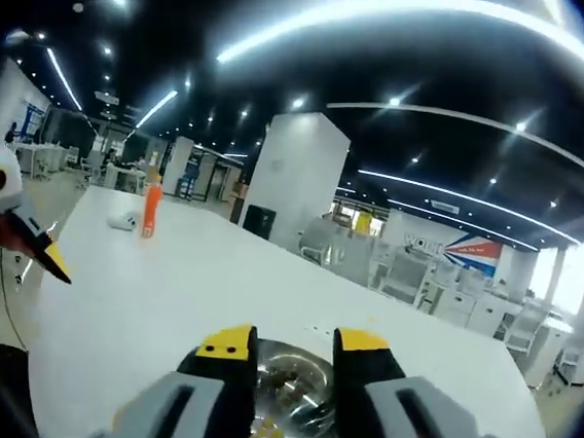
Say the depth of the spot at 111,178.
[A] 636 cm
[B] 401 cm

B

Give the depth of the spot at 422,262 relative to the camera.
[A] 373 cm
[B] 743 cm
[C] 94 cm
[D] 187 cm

D

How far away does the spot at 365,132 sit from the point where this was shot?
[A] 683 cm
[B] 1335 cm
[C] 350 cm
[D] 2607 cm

C

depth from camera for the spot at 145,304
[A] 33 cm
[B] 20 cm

A

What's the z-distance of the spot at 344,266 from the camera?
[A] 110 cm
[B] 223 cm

B

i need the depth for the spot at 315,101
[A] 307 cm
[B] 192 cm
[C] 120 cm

A

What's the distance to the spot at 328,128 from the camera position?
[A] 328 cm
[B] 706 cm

A

